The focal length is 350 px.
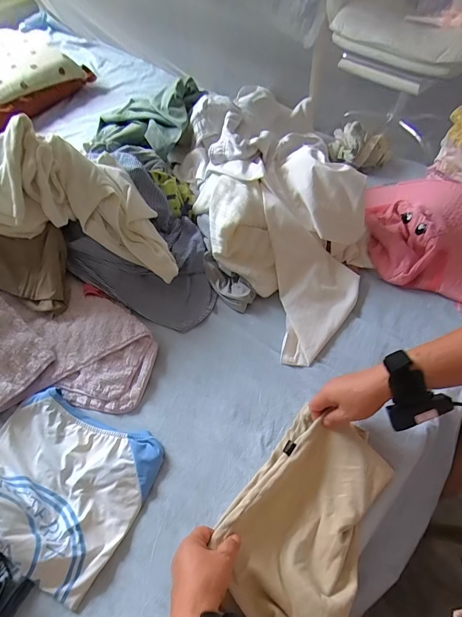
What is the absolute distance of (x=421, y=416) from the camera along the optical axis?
397mm

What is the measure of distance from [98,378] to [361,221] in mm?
532

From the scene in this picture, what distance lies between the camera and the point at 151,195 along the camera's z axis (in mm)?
681

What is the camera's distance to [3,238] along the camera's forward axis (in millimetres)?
608

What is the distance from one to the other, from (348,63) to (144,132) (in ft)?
2.978

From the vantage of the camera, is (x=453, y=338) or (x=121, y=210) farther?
(x=121, y=210)

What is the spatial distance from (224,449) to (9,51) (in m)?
1.220

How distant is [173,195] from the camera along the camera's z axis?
717 mm

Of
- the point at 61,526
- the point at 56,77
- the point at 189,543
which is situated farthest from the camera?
the point at 56,77

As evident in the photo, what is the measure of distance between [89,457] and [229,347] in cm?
28.2

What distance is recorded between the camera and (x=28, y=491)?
0.441 meters

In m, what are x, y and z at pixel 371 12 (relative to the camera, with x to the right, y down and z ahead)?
(0.414, -0.844, 1.212)

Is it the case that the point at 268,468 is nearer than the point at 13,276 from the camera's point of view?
Yes

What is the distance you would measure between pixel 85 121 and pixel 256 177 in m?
0.570

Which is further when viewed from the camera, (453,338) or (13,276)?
(13,276)

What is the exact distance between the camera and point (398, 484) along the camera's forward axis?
465mm

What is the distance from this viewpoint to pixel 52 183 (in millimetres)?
595

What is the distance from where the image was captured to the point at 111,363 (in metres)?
0.574

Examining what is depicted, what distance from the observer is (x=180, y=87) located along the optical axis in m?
0.771

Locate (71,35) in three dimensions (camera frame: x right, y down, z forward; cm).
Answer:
(-52.1, -85.6, 131.3)

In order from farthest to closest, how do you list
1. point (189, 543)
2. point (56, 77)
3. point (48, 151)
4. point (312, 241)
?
point (56, 77) > point (312, 241) > point (48, 151) > point (189, 543)

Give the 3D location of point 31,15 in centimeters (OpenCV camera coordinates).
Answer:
(-65.5, -92.7, 133.2)

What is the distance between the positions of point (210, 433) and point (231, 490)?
0.305 feet
